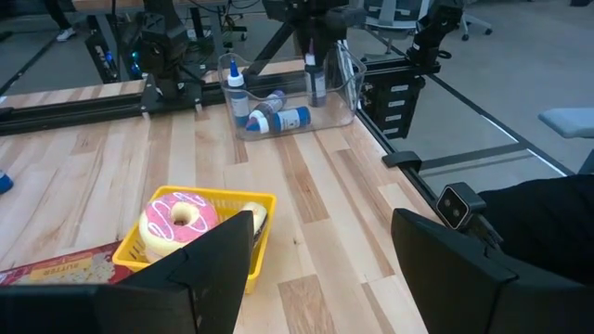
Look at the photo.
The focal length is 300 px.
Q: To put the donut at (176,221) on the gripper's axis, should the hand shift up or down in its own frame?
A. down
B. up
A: A
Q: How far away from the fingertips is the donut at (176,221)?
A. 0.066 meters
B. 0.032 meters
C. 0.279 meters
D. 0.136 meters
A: C
